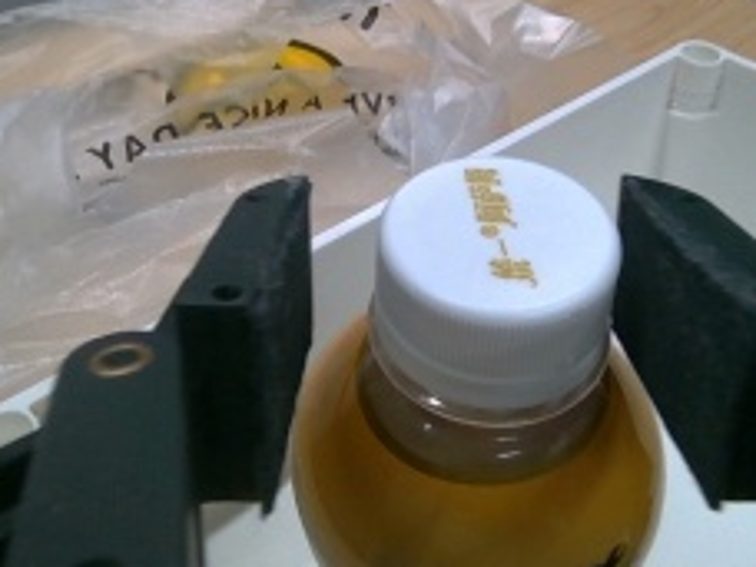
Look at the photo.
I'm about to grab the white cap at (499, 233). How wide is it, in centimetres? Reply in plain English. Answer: Edge to edge, the white cap at (499, 233) spans 2.6 centimetres.
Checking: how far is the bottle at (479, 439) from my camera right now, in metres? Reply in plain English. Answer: The bottle at (479, 439) sits 0.082 metres from the camera.
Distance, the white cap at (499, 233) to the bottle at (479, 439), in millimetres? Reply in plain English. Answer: Measured point to point, the white cap at (499, 233) and the bottle at (479, 439) are 24 millimetres apart.
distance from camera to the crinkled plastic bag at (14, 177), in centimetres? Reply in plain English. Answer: Along the camera's viewing axis, the crinkled plastic bag at (14, 177) is 26.2 centimetres out.
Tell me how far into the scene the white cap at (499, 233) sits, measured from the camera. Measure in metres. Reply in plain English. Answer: The camera sees the white cap at (499, 233) at a depth of 0.083 metres.
